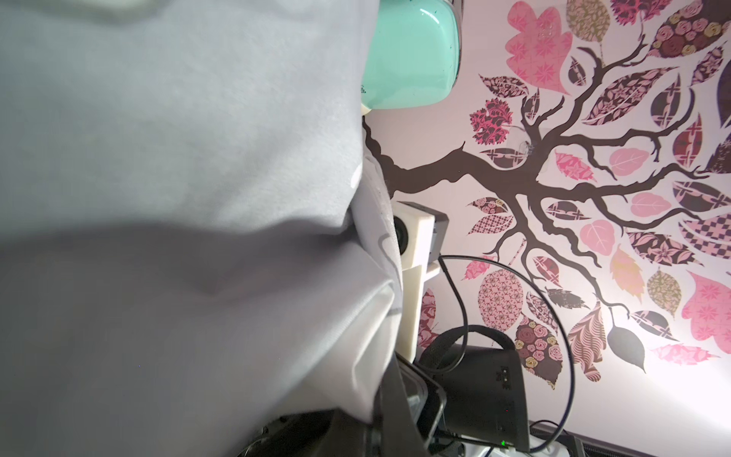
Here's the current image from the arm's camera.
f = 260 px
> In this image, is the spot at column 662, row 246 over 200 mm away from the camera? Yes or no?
Yes
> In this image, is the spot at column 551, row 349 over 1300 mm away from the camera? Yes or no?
No
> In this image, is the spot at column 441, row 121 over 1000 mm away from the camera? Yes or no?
No
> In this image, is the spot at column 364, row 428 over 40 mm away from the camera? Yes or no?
Yes
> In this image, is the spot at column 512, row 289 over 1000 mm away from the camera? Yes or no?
No
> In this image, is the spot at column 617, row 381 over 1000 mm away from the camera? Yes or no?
No
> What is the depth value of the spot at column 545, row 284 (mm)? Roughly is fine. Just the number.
531
